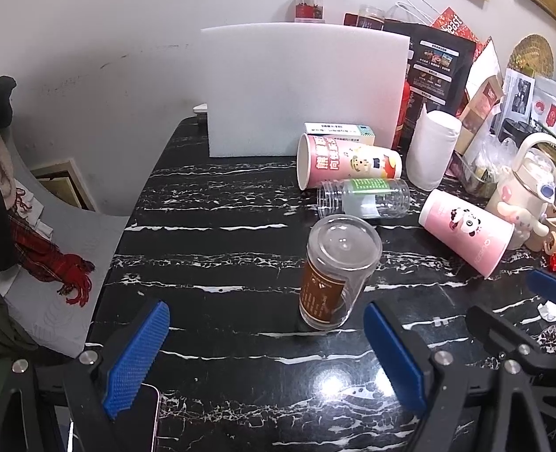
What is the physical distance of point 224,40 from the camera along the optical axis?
0.369m

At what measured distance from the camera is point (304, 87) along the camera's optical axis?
42.1 cm

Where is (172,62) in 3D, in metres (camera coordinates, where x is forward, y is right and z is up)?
(0.549, -0.260, 0.409)

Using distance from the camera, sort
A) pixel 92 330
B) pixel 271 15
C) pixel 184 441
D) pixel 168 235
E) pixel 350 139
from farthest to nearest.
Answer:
pixel 271 15 > pixel 350 139 > pixel 168 235 > pixel 92 330 > pixel 184 441

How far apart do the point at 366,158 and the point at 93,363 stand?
41.3cm

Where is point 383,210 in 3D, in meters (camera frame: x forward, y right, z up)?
(0.363, 0.150, 0.021)

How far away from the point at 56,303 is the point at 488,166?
3.508 feet

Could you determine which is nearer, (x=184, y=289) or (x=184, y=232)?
(x=184, y=289)

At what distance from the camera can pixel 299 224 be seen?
0.390 meters

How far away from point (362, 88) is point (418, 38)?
0.202 m

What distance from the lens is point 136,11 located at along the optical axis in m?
0.438

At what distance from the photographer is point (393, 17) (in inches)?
18.57

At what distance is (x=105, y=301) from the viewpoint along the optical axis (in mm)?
292

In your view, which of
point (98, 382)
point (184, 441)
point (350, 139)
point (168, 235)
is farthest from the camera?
point (350, 139)

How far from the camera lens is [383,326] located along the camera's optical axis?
0.317ft

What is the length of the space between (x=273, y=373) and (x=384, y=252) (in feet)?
0.710

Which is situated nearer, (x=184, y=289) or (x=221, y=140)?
(x=184, y=289)

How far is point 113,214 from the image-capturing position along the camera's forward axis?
0.903 m

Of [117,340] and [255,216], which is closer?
[117,340]

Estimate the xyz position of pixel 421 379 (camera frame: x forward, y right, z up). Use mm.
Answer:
(66, 45, -48)

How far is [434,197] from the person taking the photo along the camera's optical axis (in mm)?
343

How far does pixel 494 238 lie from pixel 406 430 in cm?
25.5

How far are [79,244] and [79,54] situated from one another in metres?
0.591
